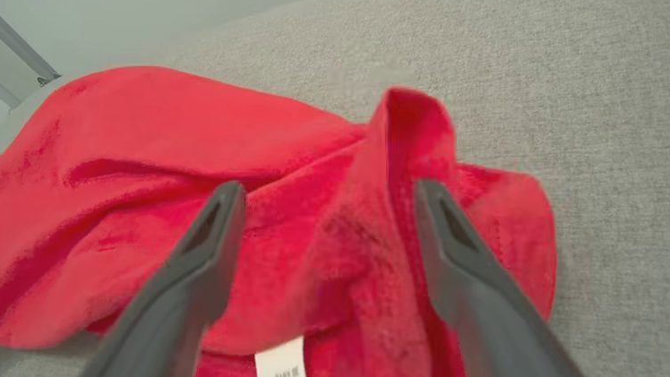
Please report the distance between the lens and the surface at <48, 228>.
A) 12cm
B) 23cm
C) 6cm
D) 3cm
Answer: B
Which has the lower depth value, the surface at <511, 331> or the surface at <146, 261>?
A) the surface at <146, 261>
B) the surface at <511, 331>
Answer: B
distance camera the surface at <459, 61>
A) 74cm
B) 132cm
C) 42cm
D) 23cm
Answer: D
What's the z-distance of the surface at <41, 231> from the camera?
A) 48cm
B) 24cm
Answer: B
